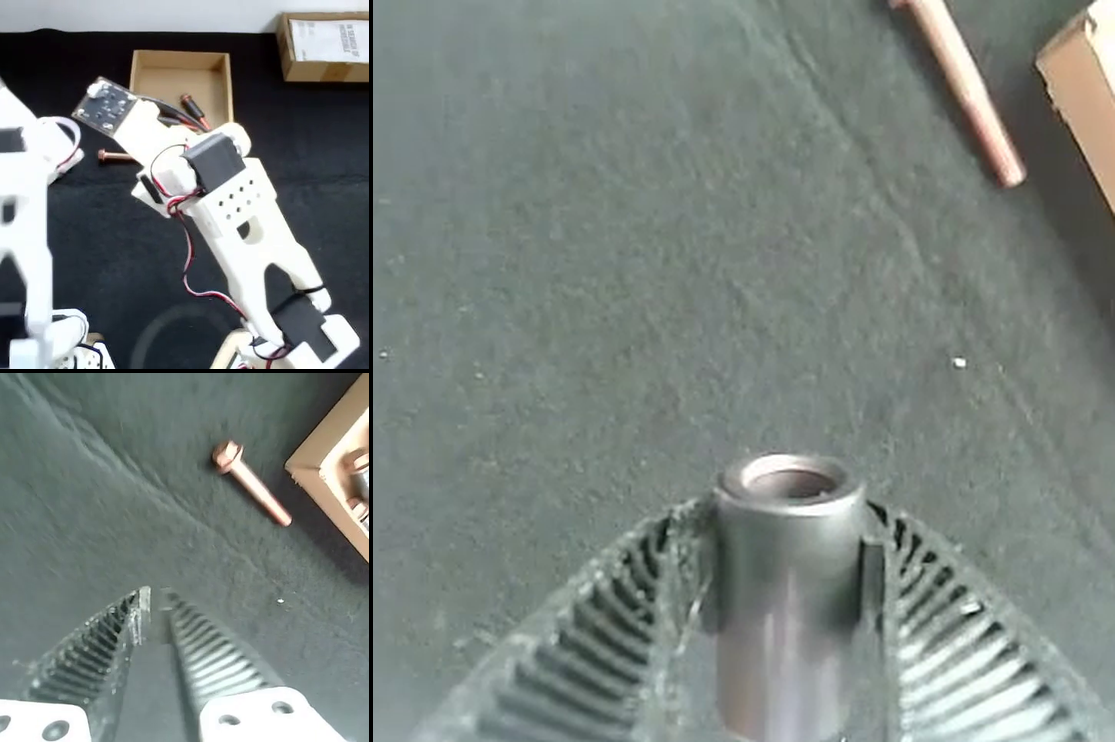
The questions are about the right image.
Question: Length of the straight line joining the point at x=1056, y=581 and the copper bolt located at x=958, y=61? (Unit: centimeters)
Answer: ~17.9cm

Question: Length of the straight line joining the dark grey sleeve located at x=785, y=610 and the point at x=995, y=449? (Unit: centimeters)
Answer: ~19.8cm

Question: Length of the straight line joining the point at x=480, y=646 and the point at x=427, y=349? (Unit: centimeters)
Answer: ~9.5cm

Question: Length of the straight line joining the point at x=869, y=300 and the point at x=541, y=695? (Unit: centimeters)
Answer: ~21.9cm

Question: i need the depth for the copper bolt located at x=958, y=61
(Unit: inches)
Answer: ~11.0in

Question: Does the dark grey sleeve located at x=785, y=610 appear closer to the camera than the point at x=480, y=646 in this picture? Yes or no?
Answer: yes

